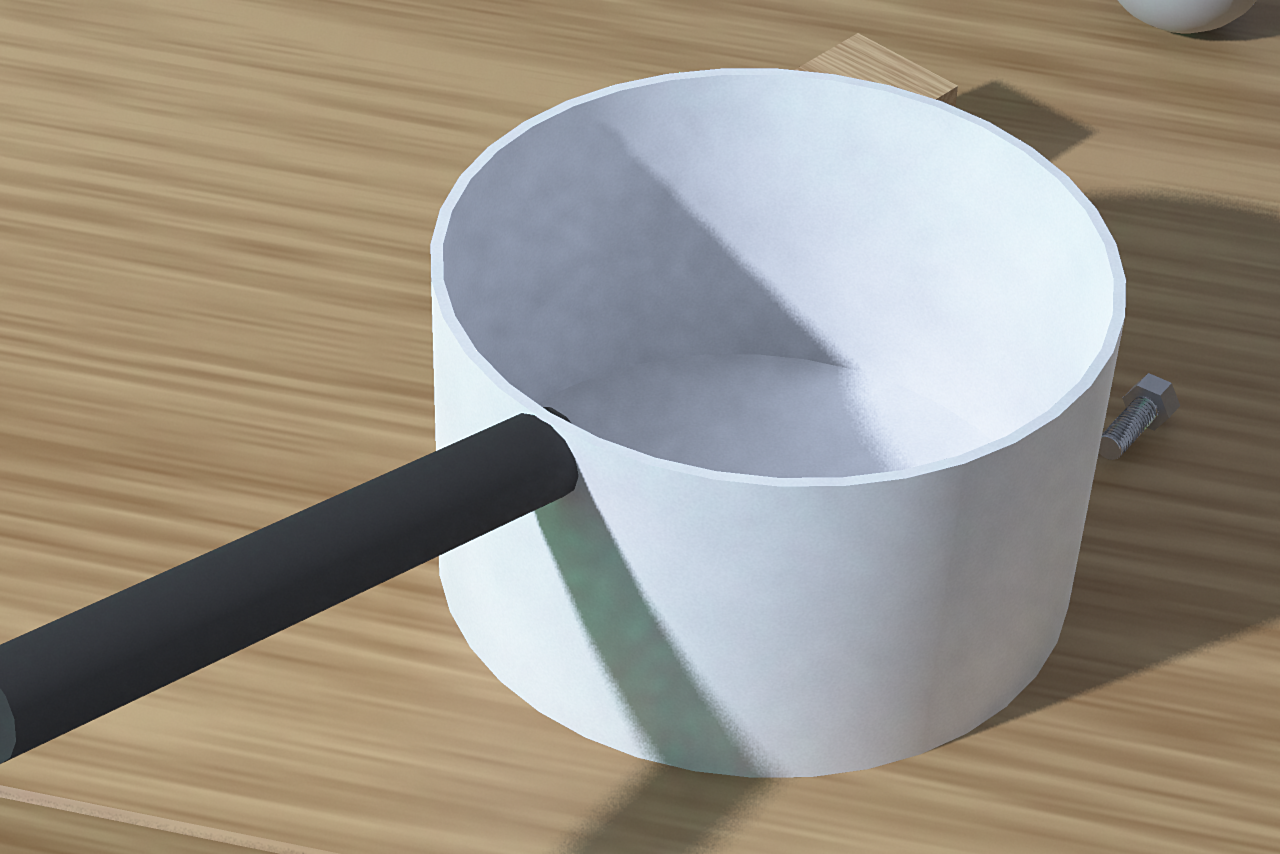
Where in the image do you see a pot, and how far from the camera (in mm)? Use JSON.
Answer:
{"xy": [720, 348], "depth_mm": 994}

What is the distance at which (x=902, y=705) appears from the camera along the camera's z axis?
34.14 inches

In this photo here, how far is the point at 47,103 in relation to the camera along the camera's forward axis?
3.555 ft

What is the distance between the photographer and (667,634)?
84.8cm

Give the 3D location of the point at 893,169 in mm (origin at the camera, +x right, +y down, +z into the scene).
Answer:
(67, -68, 949)

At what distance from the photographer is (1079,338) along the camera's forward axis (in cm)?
91.2

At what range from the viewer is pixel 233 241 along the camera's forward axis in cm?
103.3

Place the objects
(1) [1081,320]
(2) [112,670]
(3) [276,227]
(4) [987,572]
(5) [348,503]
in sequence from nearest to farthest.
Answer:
(2) [112,670], (5) [348,503], (4) [987,572], (1) [1081,320], (3) [276,227]

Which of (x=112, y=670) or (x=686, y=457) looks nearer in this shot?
(x=112, y=670)

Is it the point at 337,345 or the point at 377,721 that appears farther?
the point at 337,345

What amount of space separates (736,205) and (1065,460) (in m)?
0.151

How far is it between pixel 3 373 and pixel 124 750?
153mm

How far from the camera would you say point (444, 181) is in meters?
1.061

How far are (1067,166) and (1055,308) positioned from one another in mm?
164

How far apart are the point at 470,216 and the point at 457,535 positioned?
12.9 centimetres

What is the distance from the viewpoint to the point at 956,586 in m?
0.848

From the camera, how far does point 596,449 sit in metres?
0.820

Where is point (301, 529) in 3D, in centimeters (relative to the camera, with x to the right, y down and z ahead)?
(-7.3, 2.2, 77.2)
